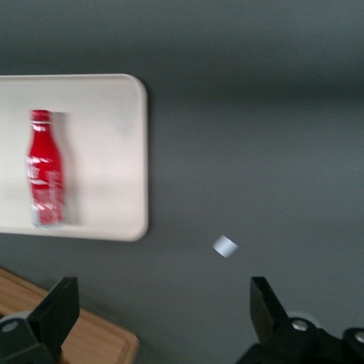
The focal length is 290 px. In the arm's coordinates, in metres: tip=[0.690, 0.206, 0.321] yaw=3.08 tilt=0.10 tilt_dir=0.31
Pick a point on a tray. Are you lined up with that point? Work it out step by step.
Tray: pixel (116, 151)
Where the gripper would land: (193, 181)
Gap right in the image ≈ -0.126 m
Gap up in the image ≈ 0.051 m
Image right, in the arm's axes = (cos(yaw), sin(yaw)) = (cos(3.08), sin(3.08)) = (-0.998, 0.062)
Image up, in the arm's axes = (-sin(yaw), cos(yaw)) = (-0.062, -0.998)
Move = gap right × image right + gap up × image up = -0.126 × (-0.998, 0.062) + 0.051 × (-0.062, -0.998) = (0.123, -0.059) m
Target = tip + move = (0.690, 0.206) + (0.123, -0.059) = (0.813, 0.147) m
Distance to move = √(0.123² + (-0.059)²) = 0.136 m
Lined up (within 0.02 m)? 0.136 ≥ 0.02, so no
